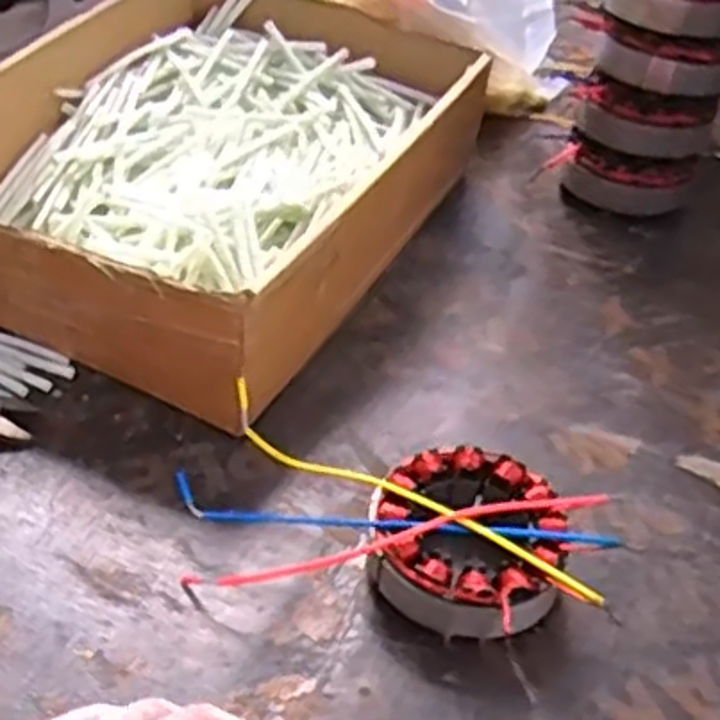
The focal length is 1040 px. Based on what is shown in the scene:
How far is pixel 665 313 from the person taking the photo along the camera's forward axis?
64.4cm

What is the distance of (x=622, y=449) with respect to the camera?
55.3 cm

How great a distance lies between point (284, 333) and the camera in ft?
1.721

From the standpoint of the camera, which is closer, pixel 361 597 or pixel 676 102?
pixel 361 597

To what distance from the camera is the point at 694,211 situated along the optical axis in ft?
2.382

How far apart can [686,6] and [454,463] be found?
0.327m

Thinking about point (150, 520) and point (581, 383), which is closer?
point (150, 520)

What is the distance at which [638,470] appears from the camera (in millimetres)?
542

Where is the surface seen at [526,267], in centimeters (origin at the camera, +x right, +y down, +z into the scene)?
(10.3, -5.8, 66.6)

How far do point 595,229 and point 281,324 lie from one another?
0.279m

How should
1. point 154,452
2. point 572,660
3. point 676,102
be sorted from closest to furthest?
1. point 572,660
2. point 154,452
3. point 676,102

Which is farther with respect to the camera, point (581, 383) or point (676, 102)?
point (676, 102)

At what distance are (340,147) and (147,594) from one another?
1.039 ft

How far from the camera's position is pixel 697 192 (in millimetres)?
741

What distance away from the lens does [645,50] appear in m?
0.655

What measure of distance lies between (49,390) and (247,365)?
120 mm

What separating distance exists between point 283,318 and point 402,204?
0.143 m

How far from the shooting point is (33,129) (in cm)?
62.8

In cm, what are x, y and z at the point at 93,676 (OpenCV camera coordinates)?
(-11.0, 13.1, 42.0)

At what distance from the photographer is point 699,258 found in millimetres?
691

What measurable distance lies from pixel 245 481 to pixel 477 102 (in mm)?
310

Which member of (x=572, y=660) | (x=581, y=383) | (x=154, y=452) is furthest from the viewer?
(x=581, y=383)

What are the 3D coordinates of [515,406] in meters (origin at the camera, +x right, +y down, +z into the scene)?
(0.082, 0.025, 0.568)
